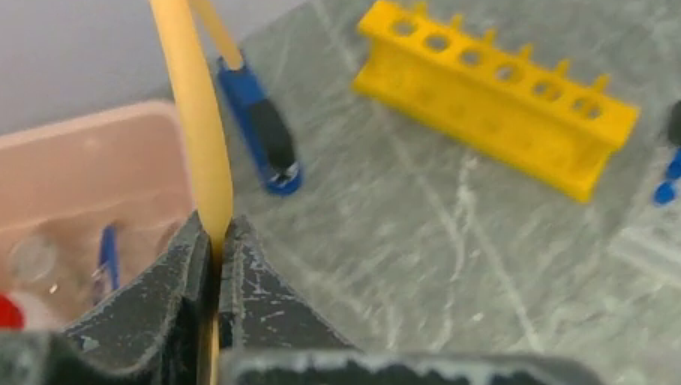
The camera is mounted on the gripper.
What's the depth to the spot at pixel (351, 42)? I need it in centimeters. It's roughly 66.9 cm from the lens.
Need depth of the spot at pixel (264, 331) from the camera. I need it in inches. I'd estimate 3.2 in.
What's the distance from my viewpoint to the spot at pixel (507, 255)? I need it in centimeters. I'd say 56.6 cm.
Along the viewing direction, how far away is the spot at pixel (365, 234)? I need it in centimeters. That's 57.1 cm.
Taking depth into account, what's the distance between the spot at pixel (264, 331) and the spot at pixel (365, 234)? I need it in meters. They're about 0.490 m apart.
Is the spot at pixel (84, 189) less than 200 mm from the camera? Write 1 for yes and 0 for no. 0
